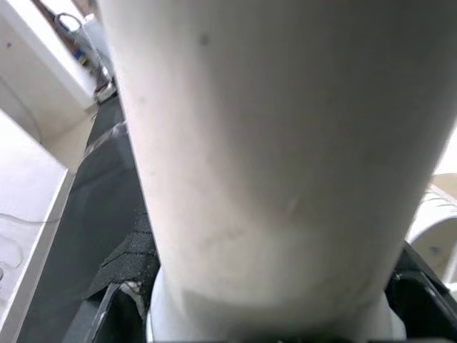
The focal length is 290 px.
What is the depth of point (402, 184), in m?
0.048
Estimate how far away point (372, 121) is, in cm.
4.2
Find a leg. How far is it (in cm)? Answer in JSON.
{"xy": [272, 163], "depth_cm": 4.4}
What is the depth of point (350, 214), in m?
0.049
